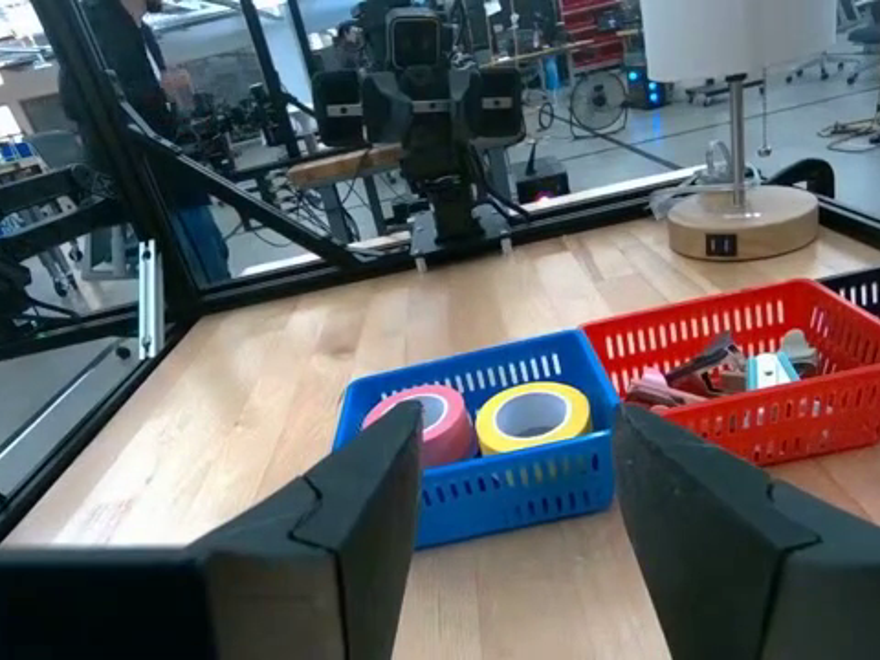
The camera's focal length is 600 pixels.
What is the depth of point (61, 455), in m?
0.494
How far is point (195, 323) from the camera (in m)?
0.740
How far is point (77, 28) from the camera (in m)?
0.623
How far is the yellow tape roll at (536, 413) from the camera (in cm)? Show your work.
Real span ~ 5.9 cm
Edge pixels: (477, 426), (587, 403)
Apparent span = sqrt((587 - 477)**2 + (426 - 403)**2) = 112 px
Distance from the camera = focal length * real span / apparent span = 600 * 5.9 / 112 = 31.6 cm
